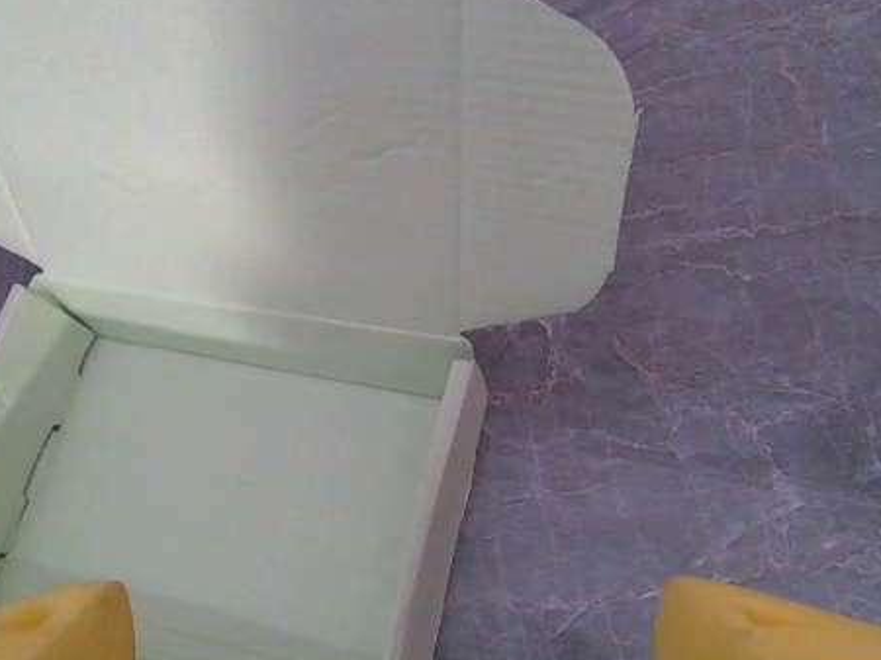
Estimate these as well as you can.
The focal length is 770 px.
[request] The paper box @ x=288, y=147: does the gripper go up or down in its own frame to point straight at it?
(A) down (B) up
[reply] (B)
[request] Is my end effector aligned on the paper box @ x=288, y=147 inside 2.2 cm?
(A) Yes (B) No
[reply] (B)
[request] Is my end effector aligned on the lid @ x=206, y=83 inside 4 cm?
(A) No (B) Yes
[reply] (A)
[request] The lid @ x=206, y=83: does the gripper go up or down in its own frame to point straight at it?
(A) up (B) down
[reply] (A)
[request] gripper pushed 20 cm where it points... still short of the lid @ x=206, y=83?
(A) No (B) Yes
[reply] (A)
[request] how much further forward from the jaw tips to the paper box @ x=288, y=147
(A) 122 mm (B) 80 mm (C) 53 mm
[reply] (A)
